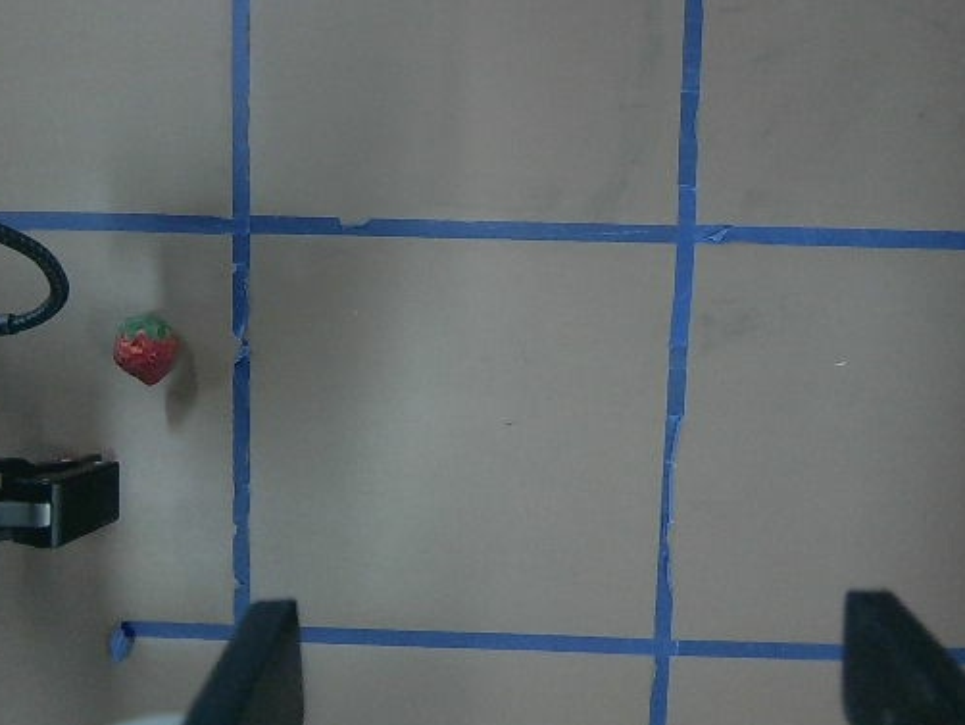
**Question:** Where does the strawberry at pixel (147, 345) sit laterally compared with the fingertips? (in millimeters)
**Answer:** Left: 200 mm.

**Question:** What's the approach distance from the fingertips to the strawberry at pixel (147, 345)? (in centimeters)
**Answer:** Approximately 30.8 cm.

